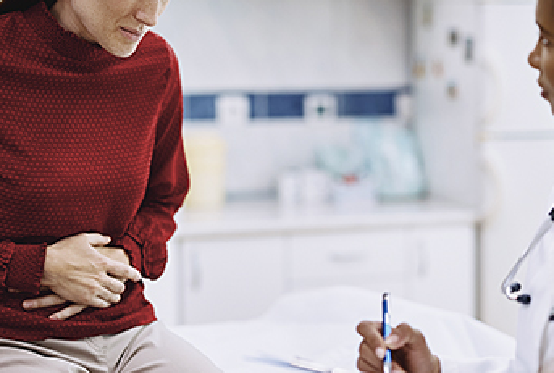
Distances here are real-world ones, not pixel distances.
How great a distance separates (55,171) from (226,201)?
7.09 ft

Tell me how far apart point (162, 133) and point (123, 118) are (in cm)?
17

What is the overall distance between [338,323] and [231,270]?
39.0 inches

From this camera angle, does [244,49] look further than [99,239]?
Yes

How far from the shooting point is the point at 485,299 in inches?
143

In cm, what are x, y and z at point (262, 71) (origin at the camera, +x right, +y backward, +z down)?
(-6, -392, -46)

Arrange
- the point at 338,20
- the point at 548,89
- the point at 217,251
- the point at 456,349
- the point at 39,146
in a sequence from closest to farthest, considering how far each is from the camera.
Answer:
the point at 548,89
the point at 39,146
the point at 456,349
the point at 217,251
the point at 338,20

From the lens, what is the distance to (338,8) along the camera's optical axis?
3982mm

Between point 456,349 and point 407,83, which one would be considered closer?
point 456,349

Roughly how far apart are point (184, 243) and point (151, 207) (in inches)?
52.4

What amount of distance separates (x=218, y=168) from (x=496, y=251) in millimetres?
1085

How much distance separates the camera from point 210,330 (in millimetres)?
2487

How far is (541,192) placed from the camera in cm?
363

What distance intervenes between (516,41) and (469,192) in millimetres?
591

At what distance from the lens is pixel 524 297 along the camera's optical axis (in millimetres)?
1342

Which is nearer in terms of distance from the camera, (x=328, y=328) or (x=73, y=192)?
(x=73, y=192)

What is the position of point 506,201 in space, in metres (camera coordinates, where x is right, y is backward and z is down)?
(0.85, -3.58, 0.05)

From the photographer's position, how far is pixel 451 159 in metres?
3.77

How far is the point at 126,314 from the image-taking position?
1876 millimetres

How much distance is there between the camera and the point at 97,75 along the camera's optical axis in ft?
5.96

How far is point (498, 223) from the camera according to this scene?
3.59 metres

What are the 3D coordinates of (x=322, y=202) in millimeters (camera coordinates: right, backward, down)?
(178, -3826, 63)

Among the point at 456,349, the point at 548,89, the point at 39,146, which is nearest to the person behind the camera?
the point at 548,89
